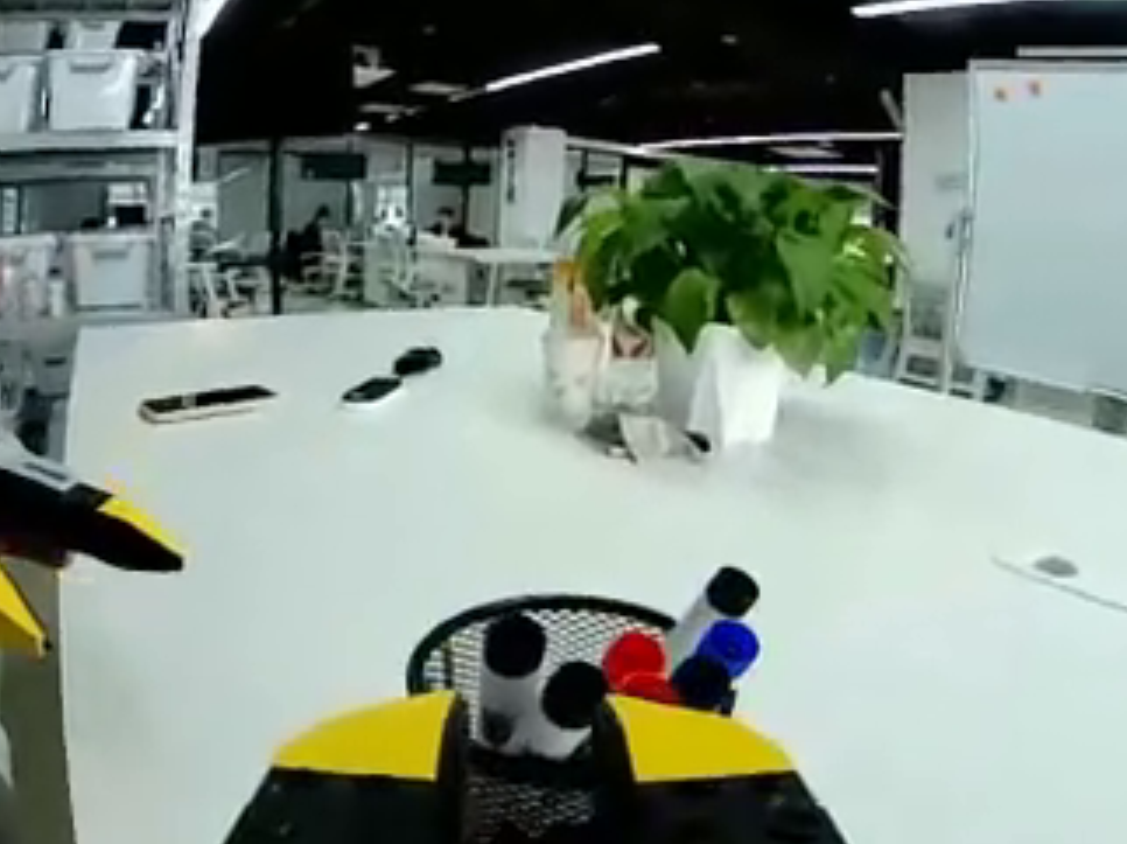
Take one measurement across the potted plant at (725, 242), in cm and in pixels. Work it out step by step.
Actual size ≈ 25.3 cm
Endpoints: (672, 166), (815, 370)
Apparent size = √((815 - 672)² + (370 - 166)²) = 249 px
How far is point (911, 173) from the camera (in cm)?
451.6
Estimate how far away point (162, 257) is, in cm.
223.2
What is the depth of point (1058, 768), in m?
0.228
